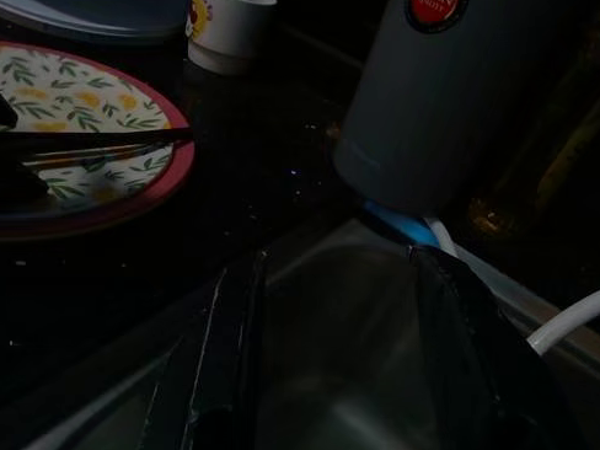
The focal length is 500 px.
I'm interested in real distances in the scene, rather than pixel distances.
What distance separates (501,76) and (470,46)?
3.2 cm

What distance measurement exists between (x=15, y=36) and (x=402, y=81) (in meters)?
0.341

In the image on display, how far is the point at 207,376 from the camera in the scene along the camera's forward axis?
0.073 meters

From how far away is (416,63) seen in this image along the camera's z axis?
1.081ft

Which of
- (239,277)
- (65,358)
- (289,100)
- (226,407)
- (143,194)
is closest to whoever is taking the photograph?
(226,407)

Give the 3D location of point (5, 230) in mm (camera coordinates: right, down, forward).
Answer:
(-135, 2, 226)

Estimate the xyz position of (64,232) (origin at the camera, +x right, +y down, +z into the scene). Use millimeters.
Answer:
(-114, 3, 239)

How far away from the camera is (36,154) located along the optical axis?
282mm

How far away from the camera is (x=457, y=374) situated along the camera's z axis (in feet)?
0.263

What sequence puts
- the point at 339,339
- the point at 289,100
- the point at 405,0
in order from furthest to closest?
the point at 289,100 → the point at 339,339 → the point at 405,0

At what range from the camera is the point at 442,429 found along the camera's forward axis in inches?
3.33

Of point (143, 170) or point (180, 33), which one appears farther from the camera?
point (180, 33)

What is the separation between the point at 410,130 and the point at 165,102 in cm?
18.2

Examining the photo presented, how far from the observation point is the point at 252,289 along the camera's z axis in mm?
94

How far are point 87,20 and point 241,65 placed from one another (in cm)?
15.2

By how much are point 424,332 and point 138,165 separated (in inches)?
9.57

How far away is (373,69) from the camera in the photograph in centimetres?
36.2

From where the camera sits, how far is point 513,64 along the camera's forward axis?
1.039 feet

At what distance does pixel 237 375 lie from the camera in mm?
74

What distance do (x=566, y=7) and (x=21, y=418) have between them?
365mm

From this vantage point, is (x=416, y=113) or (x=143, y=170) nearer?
(x=143, y=170)

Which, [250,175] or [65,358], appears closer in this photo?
[65,358]

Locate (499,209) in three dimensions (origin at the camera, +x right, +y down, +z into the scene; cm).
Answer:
(16.4, -1.3, 40.4)
